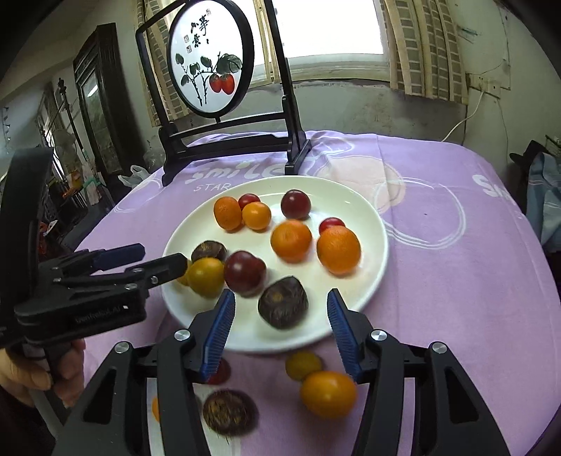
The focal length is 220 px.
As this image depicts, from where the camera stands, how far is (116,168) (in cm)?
123.6

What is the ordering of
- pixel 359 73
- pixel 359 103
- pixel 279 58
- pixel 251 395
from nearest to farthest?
pixel 251 395, pixel 279 58, pixel 359 73, pixel 359 103

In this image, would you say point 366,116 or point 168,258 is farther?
point 366,116

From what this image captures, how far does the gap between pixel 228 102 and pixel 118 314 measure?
40.9 centimetres

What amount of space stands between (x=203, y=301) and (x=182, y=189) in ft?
0.977

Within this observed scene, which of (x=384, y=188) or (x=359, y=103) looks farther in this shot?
(x=359, y=103)

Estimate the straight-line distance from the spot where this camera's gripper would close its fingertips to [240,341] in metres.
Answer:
0.063

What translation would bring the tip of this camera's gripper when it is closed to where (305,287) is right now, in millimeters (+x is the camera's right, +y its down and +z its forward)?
(22, 11, 77)

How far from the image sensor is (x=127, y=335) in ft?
0.637

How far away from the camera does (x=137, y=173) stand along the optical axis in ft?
3.269

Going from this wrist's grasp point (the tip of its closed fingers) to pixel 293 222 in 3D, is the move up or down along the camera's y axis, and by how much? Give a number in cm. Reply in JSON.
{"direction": "up", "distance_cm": 5.4}

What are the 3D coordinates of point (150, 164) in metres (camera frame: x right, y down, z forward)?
(-0.976, -0.553, 1.329)

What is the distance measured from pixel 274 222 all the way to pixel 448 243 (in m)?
0.227

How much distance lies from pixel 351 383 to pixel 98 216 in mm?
2094

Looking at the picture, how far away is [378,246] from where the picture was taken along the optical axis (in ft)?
0.647

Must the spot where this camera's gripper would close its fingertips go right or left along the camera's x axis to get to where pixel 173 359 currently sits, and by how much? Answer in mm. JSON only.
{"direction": "left", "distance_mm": 39}

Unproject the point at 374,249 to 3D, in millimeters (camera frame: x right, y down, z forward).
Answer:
(93, 10, 201)

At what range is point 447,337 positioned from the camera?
13.4cm

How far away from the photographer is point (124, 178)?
1039mm

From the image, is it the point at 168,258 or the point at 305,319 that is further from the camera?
the point at 305,319

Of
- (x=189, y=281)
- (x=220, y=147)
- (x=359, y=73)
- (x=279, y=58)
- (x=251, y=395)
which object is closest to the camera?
(x=251, y=395)

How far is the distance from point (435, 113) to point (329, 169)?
79.5 cm

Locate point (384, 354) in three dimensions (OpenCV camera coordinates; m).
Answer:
(0.037, 0.042, 0.064)

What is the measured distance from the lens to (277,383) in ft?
0.485

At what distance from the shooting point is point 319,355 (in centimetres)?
16.0

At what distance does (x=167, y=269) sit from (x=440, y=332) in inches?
9.06

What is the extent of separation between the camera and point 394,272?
19.9cm
